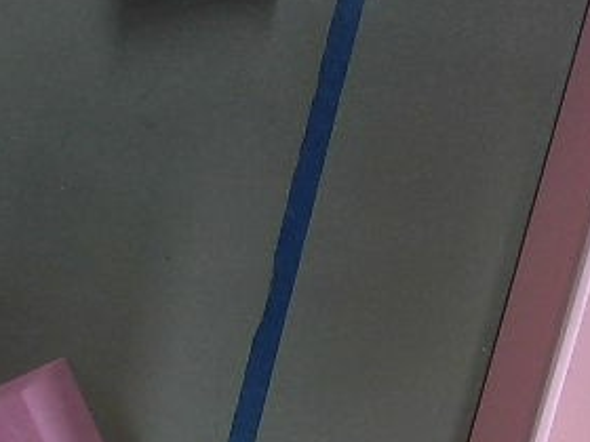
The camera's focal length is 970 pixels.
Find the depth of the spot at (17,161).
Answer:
0.366 metres.
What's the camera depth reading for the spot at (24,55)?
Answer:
0.365 metres.
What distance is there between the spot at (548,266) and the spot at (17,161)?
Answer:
0.197 metres.
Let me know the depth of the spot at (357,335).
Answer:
0.368 metres.
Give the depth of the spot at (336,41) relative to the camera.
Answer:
0.365 metres.
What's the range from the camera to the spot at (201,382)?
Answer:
0.369 metres.
